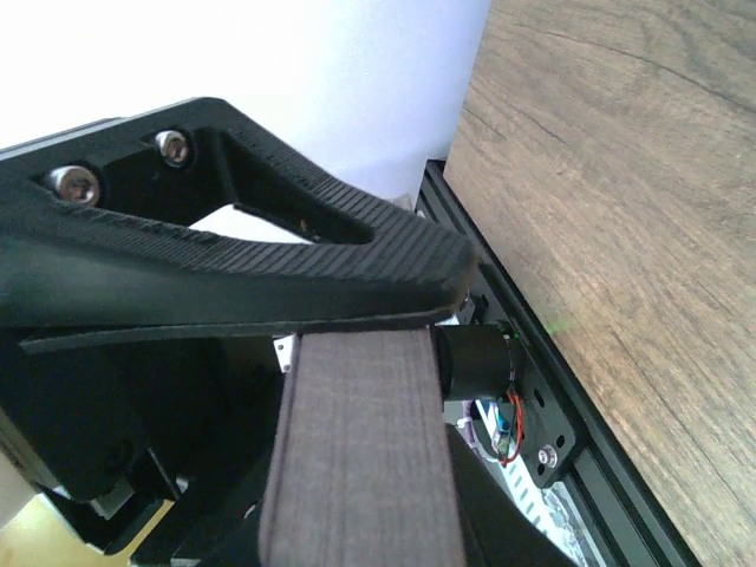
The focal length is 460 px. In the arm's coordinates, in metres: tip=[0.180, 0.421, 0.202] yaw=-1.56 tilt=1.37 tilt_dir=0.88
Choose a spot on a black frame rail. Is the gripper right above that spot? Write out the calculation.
Black frame rail: pixel (620, 490)
Going straight down, the gripper lands at: (383, 449)
Offset right in the picture ≈ -0.154 m (measured in the arm's xy plane; from this camera angle, the point appears right of the landing spot)
Offset up in the picture ≈ -0.043 m
Picture right, in the arm's axes = (cos(yaw), sin(yaw)) = (cos(-1.56), sin(-1.56)) = (0.011, -1.000)
Picture up, in the arm's axes = (-sin(yaw), cos(yaw)) = (1.000, 0.011)
Move = offset right × picture right + offset up × picture up = -0.154 × (0.011, -1.000) + (-0.043) × (1.000, 0.011) = (-0.045, 0.154) m
New position = tip + move = (0.180, 0.421) + (-0.045, 0.154) = (0.135, 0.575) m
Length of the move = √((-0.045)² + 0.154²) = 0.160 m
Lined up (within 0.02 m)? 0.160 ≥ 0.02, so no
